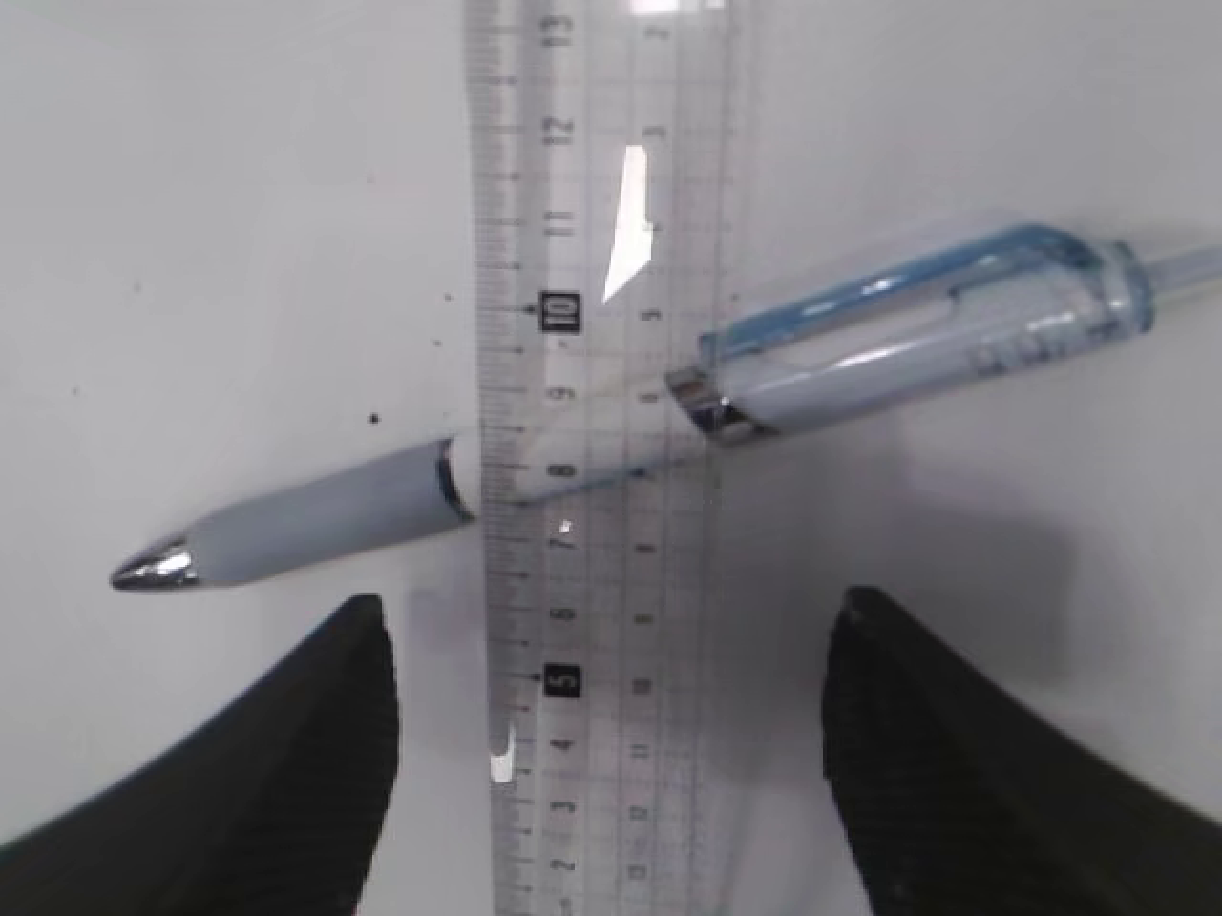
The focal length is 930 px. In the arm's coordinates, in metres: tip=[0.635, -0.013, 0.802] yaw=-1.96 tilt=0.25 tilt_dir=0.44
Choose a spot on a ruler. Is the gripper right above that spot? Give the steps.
Ruler: pixel (604, 100)
Where the gripper would land: (615, 589)
Offset right in the picture ≈ -0.003 m
Offset up in the picture ≈ 0.065 m
Picture right, in the arm's axes = (cos(yaw), sin(yaw)) = (cos(-1.96), sin(-1.96)) = (-0.379, -0.925)
Picture up, in the arm's axes = (-sin(yaw), cos(yaw)) = (0.925, -0.379)
Move = offset right · picture right + offset up · picture up = -0.003 · (-0.379, -0.925) + 0.065 · (0.925, -0.379) = (0.061, -0.022) m
Goal = tip + move = (0.635, -0.013) + (0.061, -0.022) = (0.696, -0.035) m
Distance to move = √(0.061² + (-0.022)²) = 0.065 m
Lined up (within 0.02 m)? 0.065 ≥ 0.02, so no
